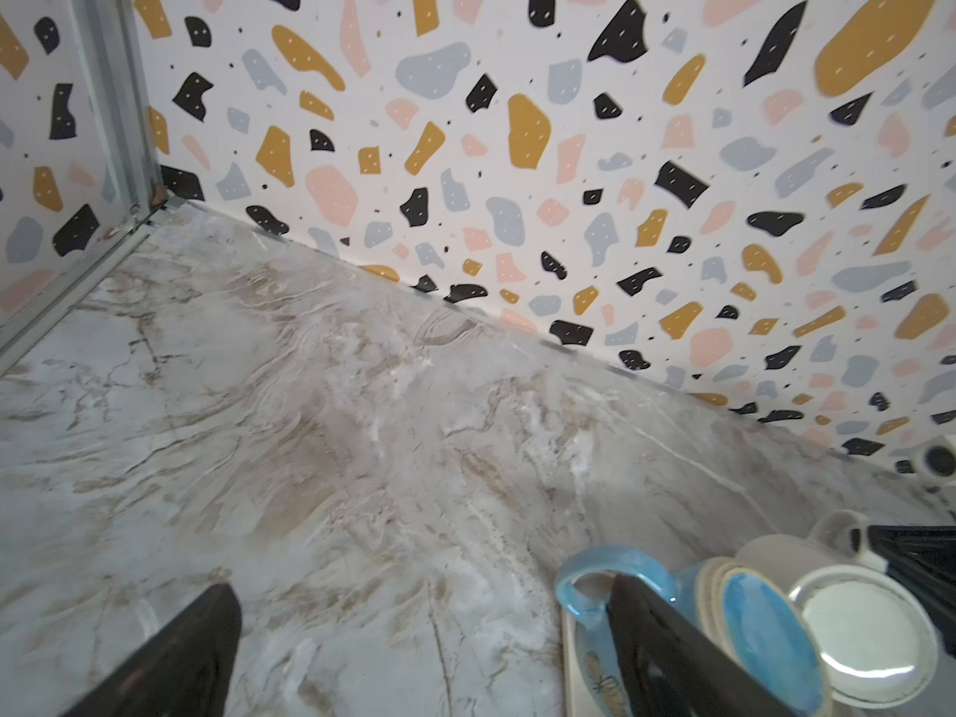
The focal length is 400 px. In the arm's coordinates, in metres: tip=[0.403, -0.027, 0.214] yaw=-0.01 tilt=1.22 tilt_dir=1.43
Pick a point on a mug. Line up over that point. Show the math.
Mug: at (854, 633)
Spot straight below the gripper: (313, 694)
Offset right in the picture ≈ 0.317 m
Offset up in the picture ≈ 0.029 m
Picture right, in the arm's axes = (cos(yaw), sin(yaw)) = (cos(-0.01), sin(-0.01)) = (1.000, -0.010)
Picture up, in the arm's axes = (-sin(yaw), cos(yaw)) = (0.010, 1.000)
Move = offset right × picture right + offset up × picture up = 0.317 × (1.000, -0.010) + 0.029 × (0.010, 1.000) = (0.317, 0.026) m
Goal = tip + move = (0.403, -0.027) + (0.317, 0.026) = (0.720, -0.001) m
Length of the move = √(0.317² + 0.026²) = 0.318 m
Already lined up (within 0.02 m)? 0.318 ≥ 0.02, so no
